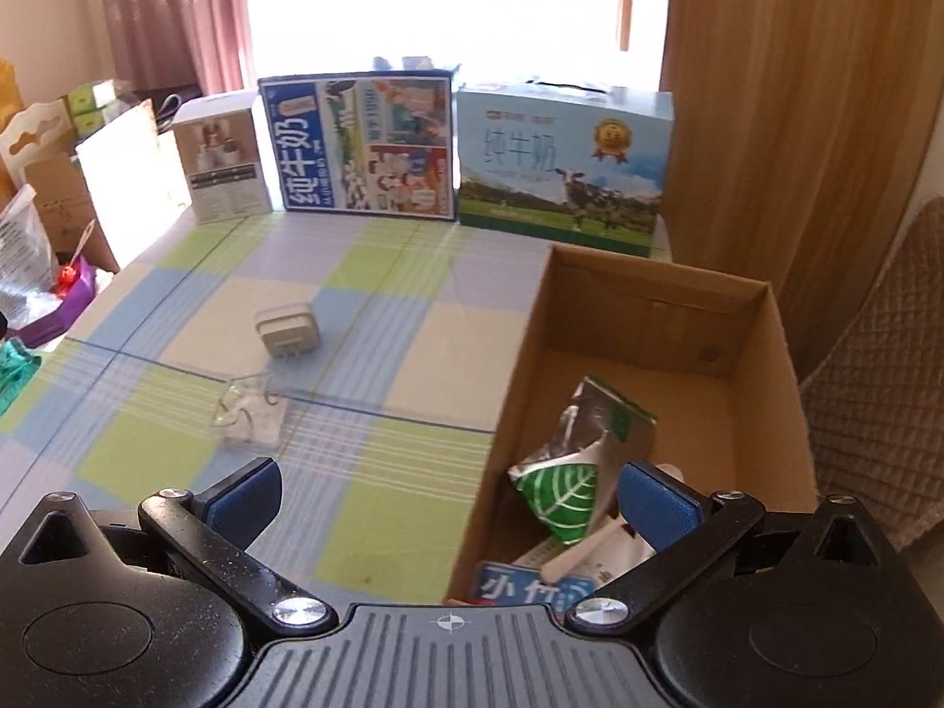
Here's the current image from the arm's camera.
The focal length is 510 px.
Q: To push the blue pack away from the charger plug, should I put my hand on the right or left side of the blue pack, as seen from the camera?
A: left
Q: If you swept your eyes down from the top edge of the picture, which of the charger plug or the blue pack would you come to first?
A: the charger plug
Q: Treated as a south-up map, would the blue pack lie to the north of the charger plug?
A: yes
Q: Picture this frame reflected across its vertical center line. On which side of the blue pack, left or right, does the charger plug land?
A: right
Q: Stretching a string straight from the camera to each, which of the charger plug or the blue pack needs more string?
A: the charger plug
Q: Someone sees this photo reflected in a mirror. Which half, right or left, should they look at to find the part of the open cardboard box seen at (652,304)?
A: left
